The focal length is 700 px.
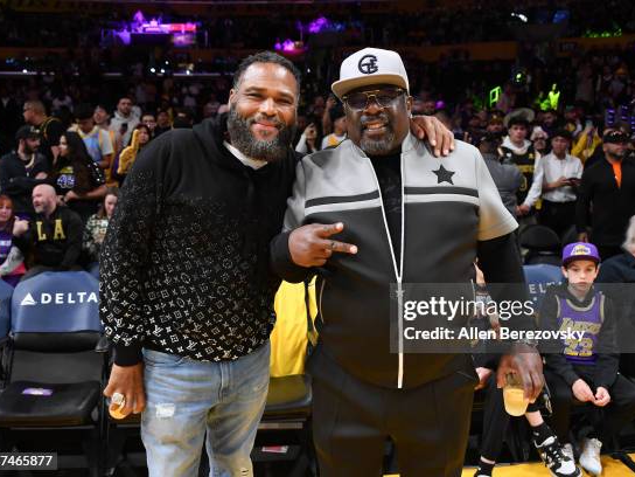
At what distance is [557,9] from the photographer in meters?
17.5

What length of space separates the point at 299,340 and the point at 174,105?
10393 mm

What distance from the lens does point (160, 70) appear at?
59.0 feet

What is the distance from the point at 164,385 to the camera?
208 cm

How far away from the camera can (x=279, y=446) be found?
151 inches

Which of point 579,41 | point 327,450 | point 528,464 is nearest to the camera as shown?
point 327,450

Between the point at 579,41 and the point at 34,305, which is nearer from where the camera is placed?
the point at 34,305

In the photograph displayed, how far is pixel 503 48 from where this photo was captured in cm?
1807

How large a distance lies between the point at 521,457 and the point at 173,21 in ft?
64.8

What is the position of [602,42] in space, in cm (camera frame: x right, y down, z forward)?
(684, -469, 1664)

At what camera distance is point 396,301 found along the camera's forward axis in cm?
191

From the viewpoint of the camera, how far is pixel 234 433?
2259mm

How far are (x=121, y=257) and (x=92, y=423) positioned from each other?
5.95 feet

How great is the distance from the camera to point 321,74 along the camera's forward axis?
1495 cm

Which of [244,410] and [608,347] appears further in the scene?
[608,347]

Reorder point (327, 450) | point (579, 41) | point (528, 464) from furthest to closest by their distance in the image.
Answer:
point (579, 41) → point (528, 464) → point (327, 450)

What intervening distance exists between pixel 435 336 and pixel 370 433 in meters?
0.33

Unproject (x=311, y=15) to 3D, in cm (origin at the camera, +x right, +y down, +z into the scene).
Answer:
(-20, -696, 2182)

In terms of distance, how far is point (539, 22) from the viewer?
17171 millimetres

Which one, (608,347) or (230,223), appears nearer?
(230,223)

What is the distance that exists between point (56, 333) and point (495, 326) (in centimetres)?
274

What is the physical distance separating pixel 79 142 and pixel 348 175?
4.47 metres

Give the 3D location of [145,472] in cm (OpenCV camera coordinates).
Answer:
(-89, 122, 363)
